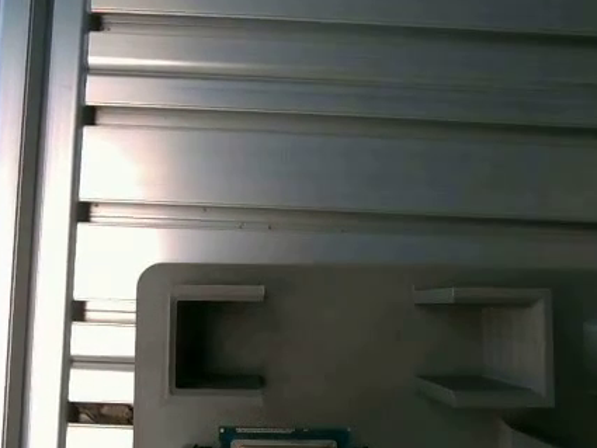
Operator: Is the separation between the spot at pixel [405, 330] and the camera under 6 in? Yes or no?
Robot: no
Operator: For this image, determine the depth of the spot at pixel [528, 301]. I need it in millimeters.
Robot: around 189 mm
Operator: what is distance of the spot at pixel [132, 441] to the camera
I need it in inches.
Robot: around 8.3 in
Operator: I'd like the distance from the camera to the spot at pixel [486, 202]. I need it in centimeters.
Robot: around 23.8 cm
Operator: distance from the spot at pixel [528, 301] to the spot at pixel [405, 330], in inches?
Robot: around 1.9 in
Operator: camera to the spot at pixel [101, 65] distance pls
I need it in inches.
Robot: around 9.0 in
